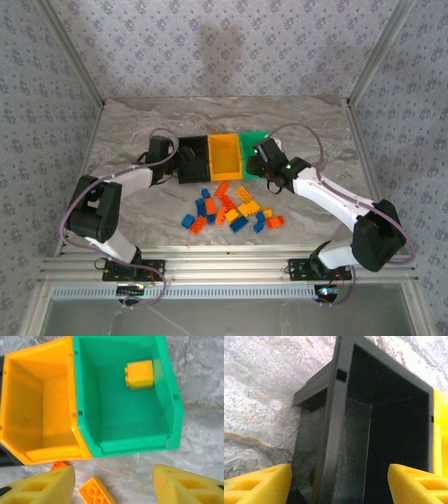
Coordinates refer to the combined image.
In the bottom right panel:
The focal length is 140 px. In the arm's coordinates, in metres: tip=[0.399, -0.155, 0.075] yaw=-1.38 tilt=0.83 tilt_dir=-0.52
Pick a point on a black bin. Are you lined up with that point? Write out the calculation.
Black bin: pixel (332, 423)
Spot straight below the gripper: (307, 461)
Gap right in the image ≈ -0.018 m (as if seen from straight overhead; perspective puts the point's pixel right of the landing spot)
Gap up in the image ≈ 0.030 m
Image right, in the arm's axes = (cos(yaw), sin(yaw)) = (cos(-1.38), sin(-1.38)) = (0.190, -0.982)
Image up, in the arm's axes = (-sin(yaw), cos(yaw)) = (0.982, 0.190)
Move = gap right * image right + gap up * image up = -0.018 * (0.190, -0.982) + 0.030 * (0.982, 0.190) = (0.026, 0.023) m
New position = tip + move = (0.399, -0.155) + (0.026, 0.023) = (0.425, -0.132) m
Distance to move = sqrt(0.026^2 + 0.023^2) = 0.035 m
Lined up (within 0.02 m)? 0.035 >= 0.02, so no
